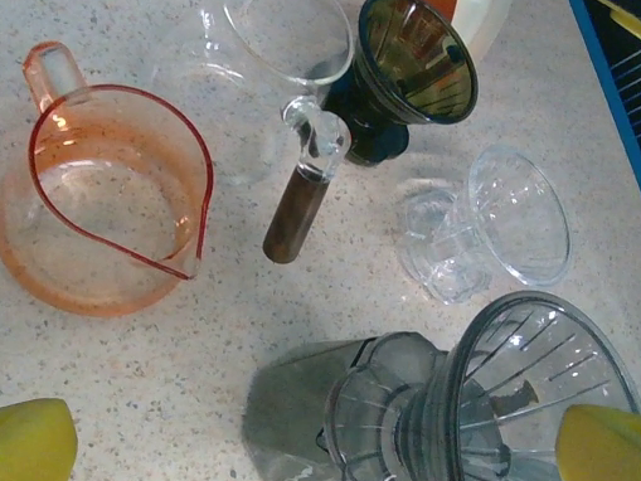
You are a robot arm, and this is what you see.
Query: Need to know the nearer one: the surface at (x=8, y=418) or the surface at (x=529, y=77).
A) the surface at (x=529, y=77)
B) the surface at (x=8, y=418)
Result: B)
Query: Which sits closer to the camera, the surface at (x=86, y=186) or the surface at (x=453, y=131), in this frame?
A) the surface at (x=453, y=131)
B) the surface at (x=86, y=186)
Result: B)
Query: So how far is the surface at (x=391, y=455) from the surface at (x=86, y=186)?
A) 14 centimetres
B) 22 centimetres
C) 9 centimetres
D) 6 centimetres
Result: B)
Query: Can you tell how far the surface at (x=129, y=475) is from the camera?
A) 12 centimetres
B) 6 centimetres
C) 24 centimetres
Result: C)
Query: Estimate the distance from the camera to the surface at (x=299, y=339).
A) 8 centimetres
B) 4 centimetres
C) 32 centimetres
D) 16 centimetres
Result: C)
